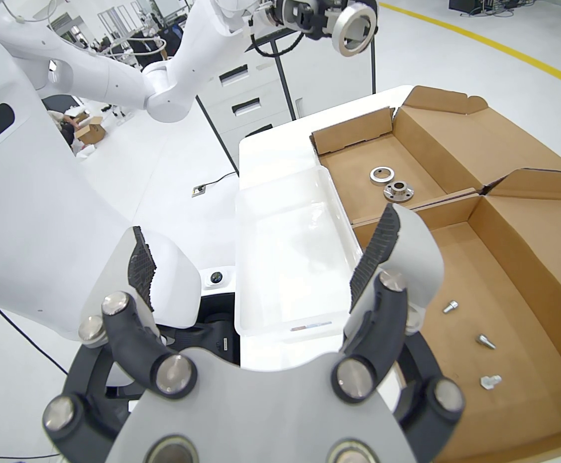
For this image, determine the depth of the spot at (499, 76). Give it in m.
About 1.72 m.
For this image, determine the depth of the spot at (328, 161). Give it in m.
About 0.62 m.
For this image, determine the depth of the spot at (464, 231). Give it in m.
About 0.42 m.
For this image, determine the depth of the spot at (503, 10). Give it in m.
About 2.33 m.
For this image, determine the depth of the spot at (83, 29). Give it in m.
About 3.92 m.
